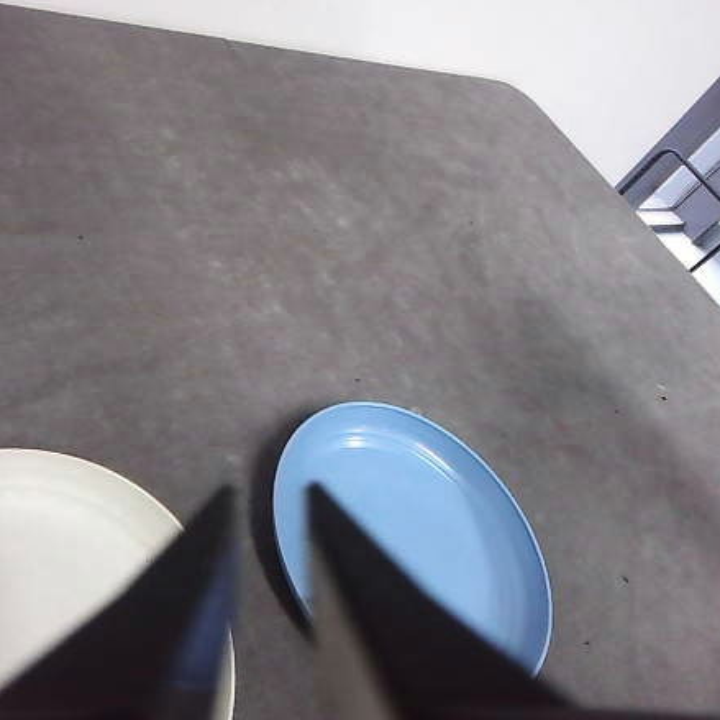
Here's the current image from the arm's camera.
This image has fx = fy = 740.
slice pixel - not found
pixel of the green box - not found
the blue plate at (423, 533) alignment move from the tool axis - 10 cm right, 23 cm down
